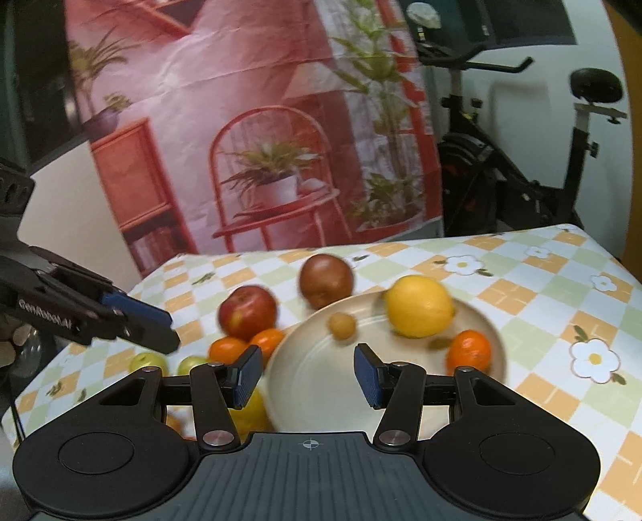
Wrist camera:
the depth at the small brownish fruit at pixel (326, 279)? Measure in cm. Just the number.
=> 32.2
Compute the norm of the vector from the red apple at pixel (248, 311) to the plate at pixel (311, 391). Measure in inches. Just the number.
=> 4.0
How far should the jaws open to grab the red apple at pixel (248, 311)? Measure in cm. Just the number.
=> 6.4
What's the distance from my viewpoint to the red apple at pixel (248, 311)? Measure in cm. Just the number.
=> 29.5
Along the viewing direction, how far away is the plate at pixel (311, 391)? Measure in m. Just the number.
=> 0.241
